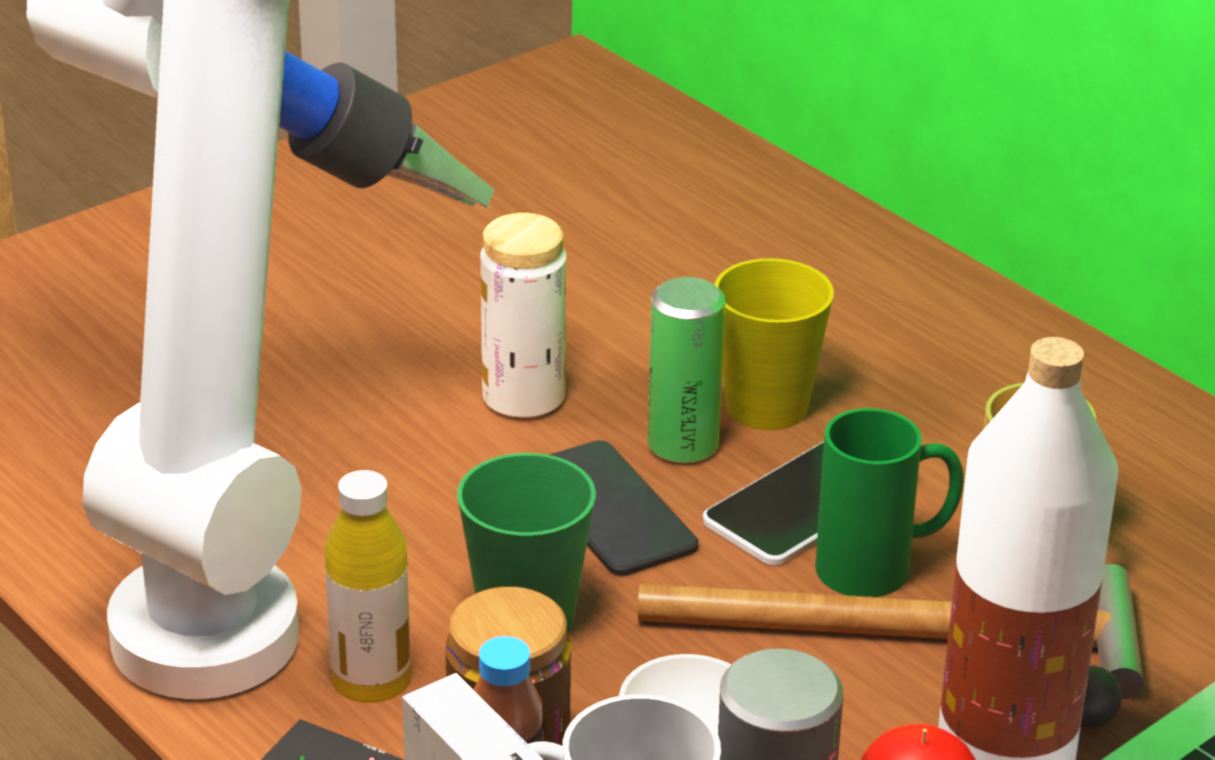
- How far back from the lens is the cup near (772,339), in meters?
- Around 1.96 meters.
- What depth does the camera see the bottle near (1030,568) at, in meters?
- Around 1.58 meters.
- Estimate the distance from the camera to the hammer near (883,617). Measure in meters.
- Around 1.80 meters.
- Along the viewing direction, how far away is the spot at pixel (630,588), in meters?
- Around 1.86 meters.
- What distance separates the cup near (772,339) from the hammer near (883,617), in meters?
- Around 0.25 meters.
